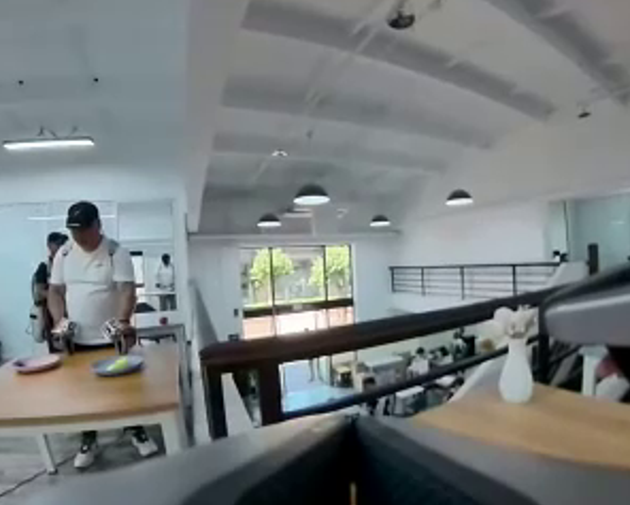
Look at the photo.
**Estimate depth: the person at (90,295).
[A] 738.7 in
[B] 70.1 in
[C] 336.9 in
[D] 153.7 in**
B

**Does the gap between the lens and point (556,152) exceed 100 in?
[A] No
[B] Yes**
B

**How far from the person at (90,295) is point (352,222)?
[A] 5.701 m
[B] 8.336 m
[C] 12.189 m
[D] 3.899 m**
A

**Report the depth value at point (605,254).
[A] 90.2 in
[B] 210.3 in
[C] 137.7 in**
B

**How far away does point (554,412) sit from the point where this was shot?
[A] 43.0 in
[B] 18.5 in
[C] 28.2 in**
C

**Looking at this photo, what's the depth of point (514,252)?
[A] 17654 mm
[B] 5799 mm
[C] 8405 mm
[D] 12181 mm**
B

